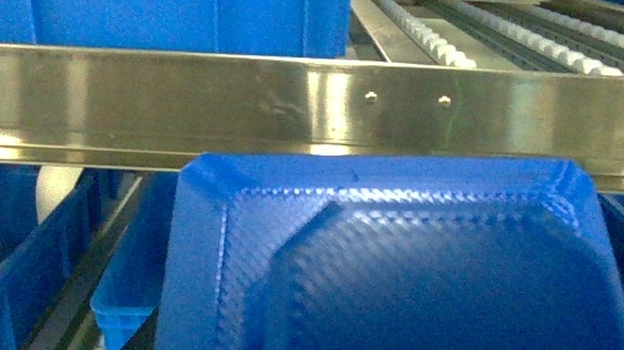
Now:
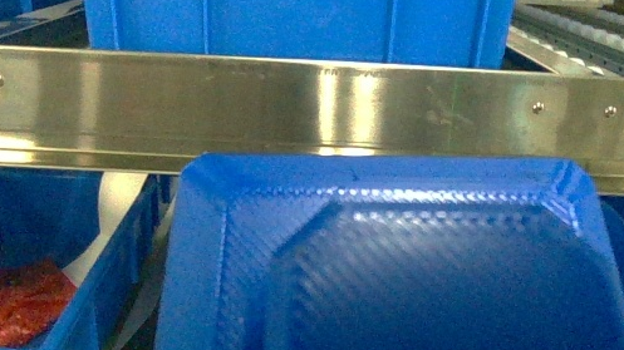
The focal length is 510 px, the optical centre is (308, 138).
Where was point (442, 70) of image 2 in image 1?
[269, 59]
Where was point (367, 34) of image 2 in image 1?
[194, 23]
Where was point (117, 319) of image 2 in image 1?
[42, 313]
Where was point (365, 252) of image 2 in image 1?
moved
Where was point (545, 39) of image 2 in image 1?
[472, 35]
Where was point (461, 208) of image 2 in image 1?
on the gripper
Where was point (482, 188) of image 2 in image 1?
on the gripper
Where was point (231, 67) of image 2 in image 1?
[57, 55]
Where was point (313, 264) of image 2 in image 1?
moved
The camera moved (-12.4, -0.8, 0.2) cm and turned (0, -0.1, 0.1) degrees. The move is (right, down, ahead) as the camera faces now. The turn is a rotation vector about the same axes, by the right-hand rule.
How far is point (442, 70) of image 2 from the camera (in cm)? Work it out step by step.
Same point in image 1: (269, 59)
Lens distortion: small
Without the rotation = (269, 59) rotated by (0, 0.1, -0.1) degrees = (270, 59)
Shift in x = 270 - 442 = -172 px
Pixels from centre = 270 - 308 = -38 px
Depth = (focal length * move right - pixels from centre * move ahead) / shift = (510 * (-12.4) - (-38) * 0.2) / (-172) = (-6324 - (-7.6)) / (-172) = -6316.4 / (-172) = 36.7 cm
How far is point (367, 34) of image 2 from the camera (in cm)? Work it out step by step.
Same point in image 1: (194, 23)
Lens distortion: small
Without the rotation = (194, 23) rotated by (0, 0.1, -0.1) degrees = (195, 23)
Shift in x = 195 - 367 = -172 px
Pixels from centre = 195 - 308 = -113 px
Depth = (focal length * move right - pixels from centre * move ahead) / shift = (510 * (-12.4) - (-113) * 0.2) / (-172) = (-6324 - (-22.6)) / (-172) = -6301.4 / (-172) = 36.6 cm
